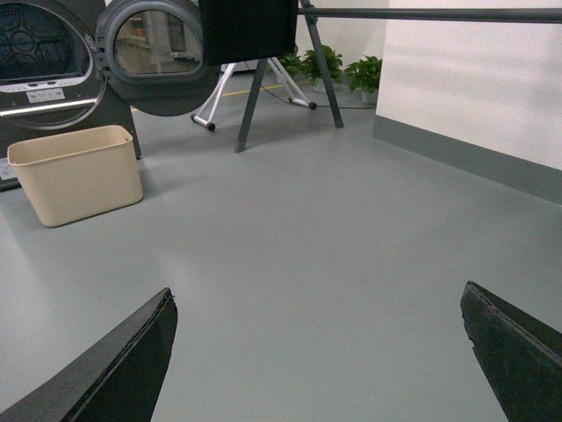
Prompt: Which is nearer to the camera, would you say: the spot at 126,162 or the spot at 81,382?
Options: the spot at 126,162 | the spot at 81,382
Response: the spot at 81,382

Prompt: What's the camera's distance to the spot at 52,129?
Options: 132cm | 237cm | 426cm
Response: 132cm

Prompt: The spot at 41,214 or the spot at 548,389: which one is farther away from the camera?
Options: the spot at 41,214 | the spot at 548,389
Response: the spot at 41,214

Prompt: Is the spot at 473,313 out past 7.4cm from the camera?
Options: No | Yes
Response: Yes

Prompt: Quick one: depth of the spot at 521,316?
Options: 12cm | 18cm | 8cm
Response: 8cm

Prompt: Find the distance between the spot at 521,316 and the spot at 81,382.
Options: 10cm | 14cm
Response: 10cm

Prompt: Length of the straight line joining the spot at 126,162 and the spot at 548,389?
Options: 268cm | 184cm | 126cm | 87cm
Response: 126cm

